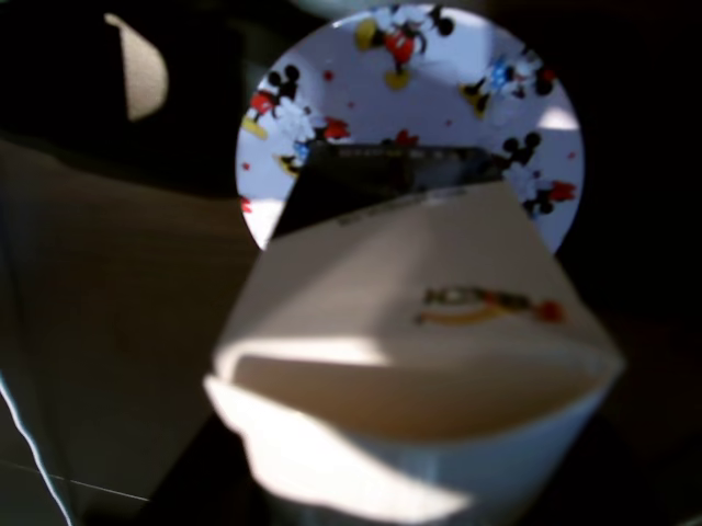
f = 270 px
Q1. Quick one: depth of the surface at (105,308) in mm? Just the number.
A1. 170

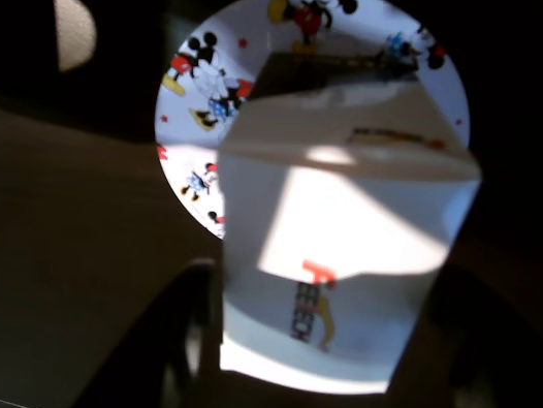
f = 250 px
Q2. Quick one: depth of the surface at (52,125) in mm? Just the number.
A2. 127

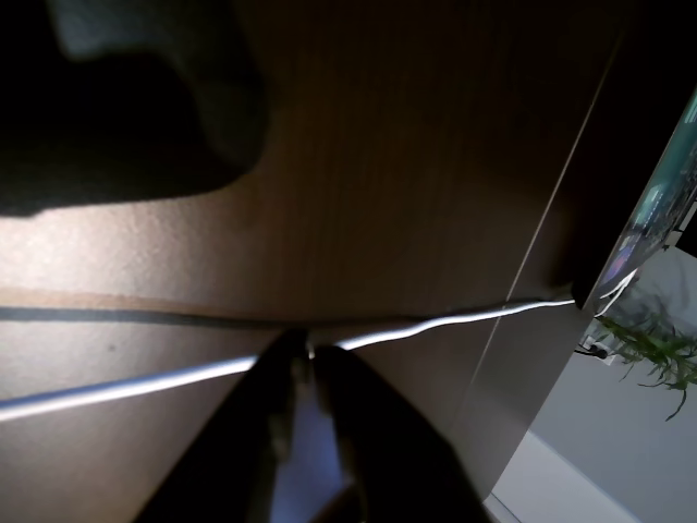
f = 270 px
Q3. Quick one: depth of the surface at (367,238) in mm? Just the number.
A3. 101

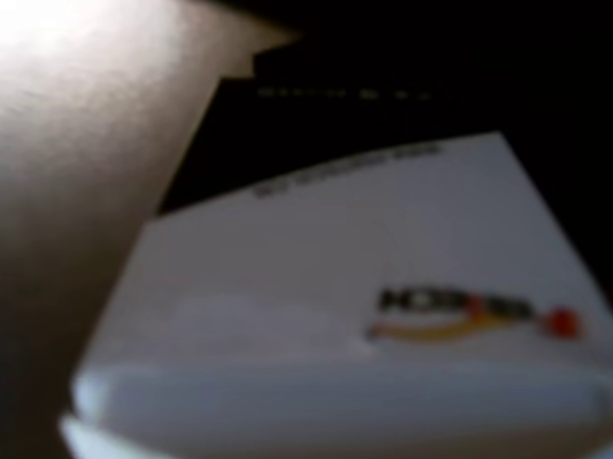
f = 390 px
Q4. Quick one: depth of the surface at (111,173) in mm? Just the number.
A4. 92

